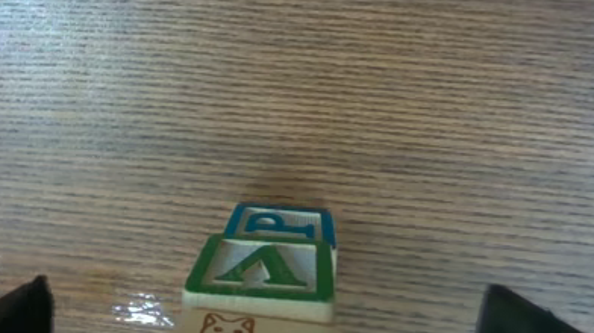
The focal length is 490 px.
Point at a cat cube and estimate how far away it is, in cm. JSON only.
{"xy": [264, 276], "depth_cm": 10.2}
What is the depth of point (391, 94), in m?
0.14
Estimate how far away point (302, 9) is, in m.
0.14
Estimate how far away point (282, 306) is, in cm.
9.2
